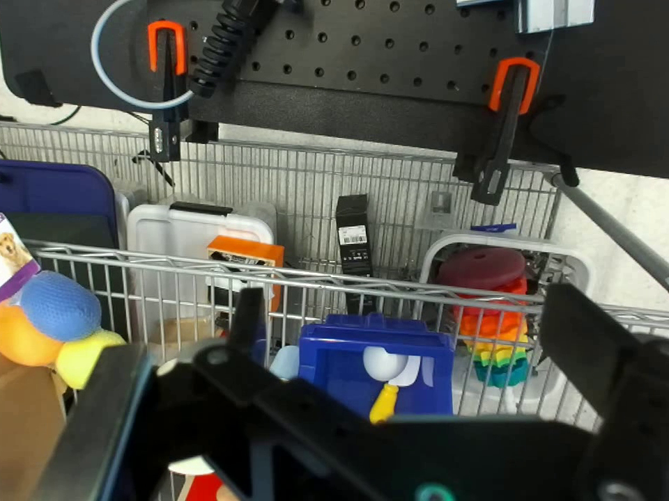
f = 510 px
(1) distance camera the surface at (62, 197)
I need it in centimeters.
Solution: About 93.8cm
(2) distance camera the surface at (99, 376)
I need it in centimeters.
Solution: About 10.4cm
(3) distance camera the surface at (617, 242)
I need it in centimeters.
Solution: About 74.2cm
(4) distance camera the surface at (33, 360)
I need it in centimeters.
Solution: About 53.6cm
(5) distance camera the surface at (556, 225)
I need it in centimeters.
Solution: About 107.4cm
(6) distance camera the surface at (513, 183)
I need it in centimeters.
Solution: About 105.5cm
